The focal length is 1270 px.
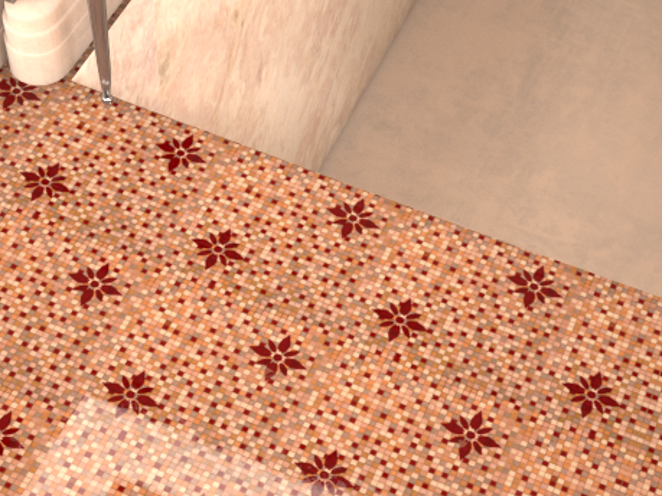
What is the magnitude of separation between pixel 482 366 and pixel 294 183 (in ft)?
2.68

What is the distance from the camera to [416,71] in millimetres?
8384

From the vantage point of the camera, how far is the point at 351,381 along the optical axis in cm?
345

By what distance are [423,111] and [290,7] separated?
7.49 ft

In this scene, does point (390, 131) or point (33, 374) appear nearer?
point (33, 374)

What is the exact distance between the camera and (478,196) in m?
7.79

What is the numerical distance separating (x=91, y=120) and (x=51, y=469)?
1.20 metres

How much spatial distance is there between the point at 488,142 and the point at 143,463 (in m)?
5.17

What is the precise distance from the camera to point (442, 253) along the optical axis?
12.3 ft

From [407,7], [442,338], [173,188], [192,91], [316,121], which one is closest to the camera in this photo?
[442,338]

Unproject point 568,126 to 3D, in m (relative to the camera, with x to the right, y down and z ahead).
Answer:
(1.50, -0.76, 8.19)

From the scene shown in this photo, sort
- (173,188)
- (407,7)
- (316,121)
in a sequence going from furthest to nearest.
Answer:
(407,7), (316,121), (173,188)

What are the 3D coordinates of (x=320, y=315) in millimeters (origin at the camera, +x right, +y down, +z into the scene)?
(-29, 189, 3577)

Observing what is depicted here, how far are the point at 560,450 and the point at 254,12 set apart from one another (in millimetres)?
2836

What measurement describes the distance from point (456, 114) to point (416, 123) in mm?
274

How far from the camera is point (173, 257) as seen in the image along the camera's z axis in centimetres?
366

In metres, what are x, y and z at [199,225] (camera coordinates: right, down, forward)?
(-0.38, -0.06, 3.74)

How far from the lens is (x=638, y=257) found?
759cm

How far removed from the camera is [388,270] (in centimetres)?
369

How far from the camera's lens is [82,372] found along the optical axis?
341cm

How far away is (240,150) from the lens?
3922 mm

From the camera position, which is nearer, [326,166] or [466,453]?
[466,453]

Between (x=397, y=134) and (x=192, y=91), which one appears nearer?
(x=192, y=91)
